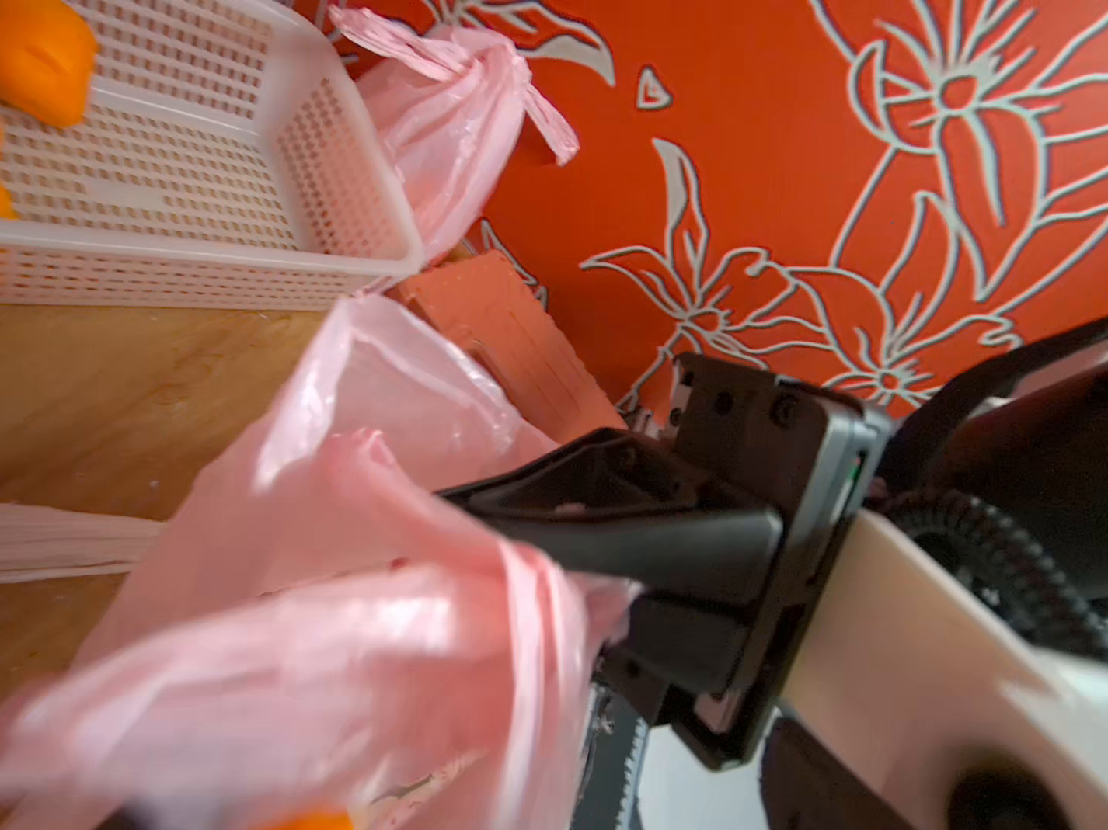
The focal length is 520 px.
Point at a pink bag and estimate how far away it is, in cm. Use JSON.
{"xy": [451, 92], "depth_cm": 44.5}
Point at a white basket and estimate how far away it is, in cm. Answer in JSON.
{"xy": [218, 192], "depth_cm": 45.2}
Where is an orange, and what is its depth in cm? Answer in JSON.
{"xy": [37, 43], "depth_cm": 33.2}
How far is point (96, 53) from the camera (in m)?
0.36
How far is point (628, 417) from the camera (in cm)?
80.6
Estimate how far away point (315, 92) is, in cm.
48.6
